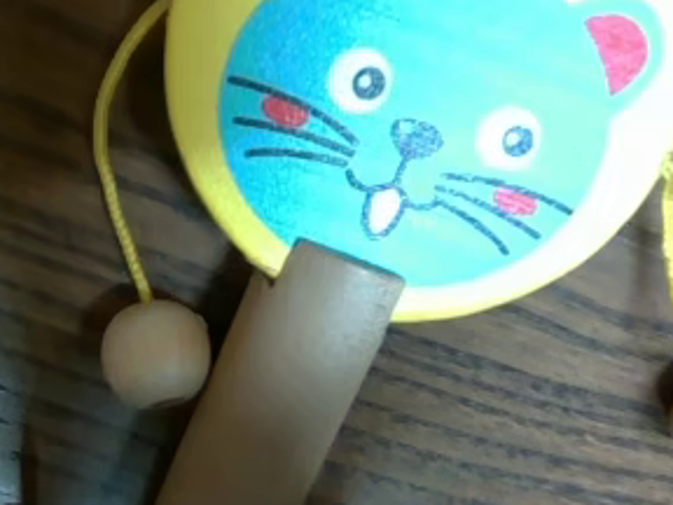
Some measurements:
<question>Looking at this photo, what's the depth of the point at 234,80?</question>
<answer>Approx. 7.0 cm</answer>
<question>I need to know: is the point at 671,108 nearer the camera than the point at 629,391 is? Reply YES or NO.</question>
<answer>YES</answer>
<question>How far from the camera would you say the point at 125,162 is?</question>
<answer>Approx. 8.1 cm</answer>
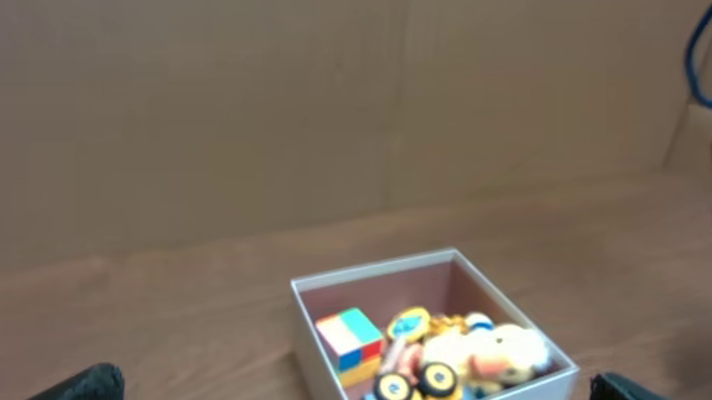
<question>Looking at this photo, what's the depth of the point at 91,98?</question>
<answer>Approx. 56.5 cm</answer>
<question>I need to know: is the point at 343,339 nearer the camera than the point at 450,235 is? Reply YES or NO.</question>
<answer>YES</answer>
<question>How far from the camera would you say the point at 115,358 is?</question>
<answer>Approx. 48.6 cm</answer>
